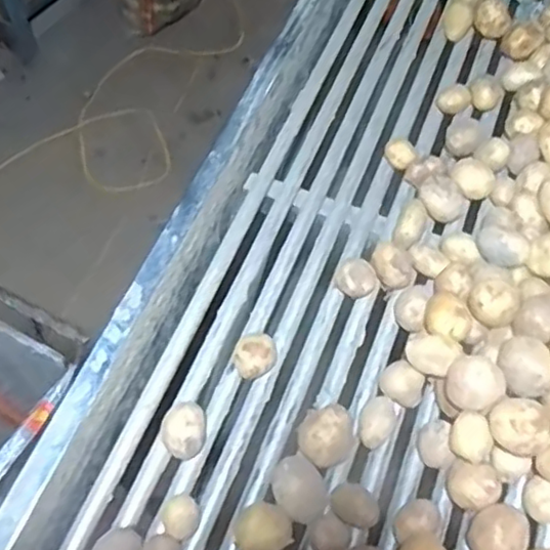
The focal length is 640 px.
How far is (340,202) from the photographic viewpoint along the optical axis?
0.73m

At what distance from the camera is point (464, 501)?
0.54m

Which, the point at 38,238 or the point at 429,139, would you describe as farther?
the point at 38,238

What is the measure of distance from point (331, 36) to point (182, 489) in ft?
2.02

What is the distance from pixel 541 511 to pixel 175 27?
2.09 metres

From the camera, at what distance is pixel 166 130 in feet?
6.58

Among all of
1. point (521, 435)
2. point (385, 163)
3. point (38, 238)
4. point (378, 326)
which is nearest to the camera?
point (521, 435)

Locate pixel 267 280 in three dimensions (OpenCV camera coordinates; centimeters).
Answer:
(-0.8, 0.5, 68.1)

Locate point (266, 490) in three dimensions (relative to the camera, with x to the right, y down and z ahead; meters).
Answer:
(-0.007, 0.191, 0.573)

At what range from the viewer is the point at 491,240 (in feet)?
2.08

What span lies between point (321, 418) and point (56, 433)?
0.729 ft

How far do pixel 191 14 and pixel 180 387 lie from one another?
77.10 inches

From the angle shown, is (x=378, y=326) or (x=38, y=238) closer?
(x=378, y=326)

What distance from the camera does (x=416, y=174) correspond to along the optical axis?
707mm

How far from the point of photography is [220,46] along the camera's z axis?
2240 millimetres

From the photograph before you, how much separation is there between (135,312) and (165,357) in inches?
2.46

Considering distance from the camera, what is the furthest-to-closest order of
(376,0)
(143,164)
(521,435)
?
(143,164) → (376,0) → (521,435)

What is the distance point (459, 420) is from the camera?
55.0 centimetres

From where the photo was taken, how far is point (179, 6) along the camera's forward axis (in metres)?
2.21

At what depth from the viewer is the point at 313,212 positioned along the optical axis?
2.387 feet

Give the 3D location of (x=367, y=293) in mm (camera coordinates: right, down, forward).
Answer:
(95, 19, 657)

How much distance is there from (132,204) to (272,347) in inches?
44.84

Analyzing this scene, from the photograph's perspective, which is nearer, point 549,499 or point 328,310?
point 549,499
